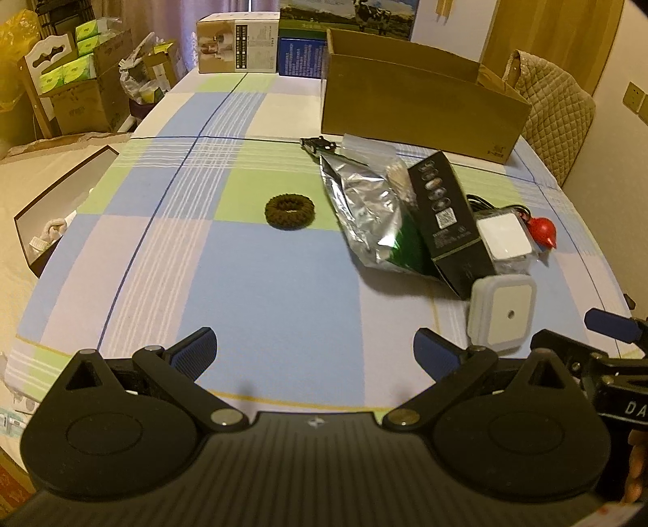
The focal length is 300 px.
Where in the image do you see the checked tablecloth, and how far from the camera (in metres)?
(259, 283), 0.260 metres

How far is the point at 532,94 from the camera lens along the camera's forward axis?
632 millimetres

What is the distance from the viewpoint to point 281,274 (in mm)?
268

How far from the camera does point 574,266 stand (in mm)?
317

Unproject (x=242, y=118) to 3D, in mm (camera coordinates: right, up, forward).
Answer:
(-117, 221, 442)

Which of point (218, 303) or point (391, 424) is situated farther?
point (218, 303)

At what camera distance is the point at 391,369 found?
221mm

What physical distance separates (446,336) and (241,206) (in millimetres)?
244

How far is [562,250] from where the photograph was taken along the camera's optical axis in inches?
13.16

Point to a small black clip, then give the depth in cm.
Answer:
[318, 144], 37.8 cm

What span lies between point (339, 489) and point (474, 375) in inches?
2.09

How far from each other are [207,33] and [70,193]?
54.2 centimetres

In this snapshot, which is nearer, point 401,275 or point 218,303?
point 218,303

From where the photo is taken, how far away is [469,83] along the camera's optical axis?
337 millimetres

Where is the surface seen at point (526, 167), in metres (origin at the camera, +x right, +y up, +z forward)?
(0.412, 0.174, 0.466)

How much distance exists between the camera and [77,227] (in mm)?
274

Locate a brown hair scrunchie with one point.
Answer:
(290, 211)

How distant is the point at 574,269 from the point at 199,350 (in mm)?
462

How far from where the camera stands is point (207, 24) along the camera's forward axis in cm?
46.9

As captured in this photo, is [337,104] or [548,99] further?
[548,99]
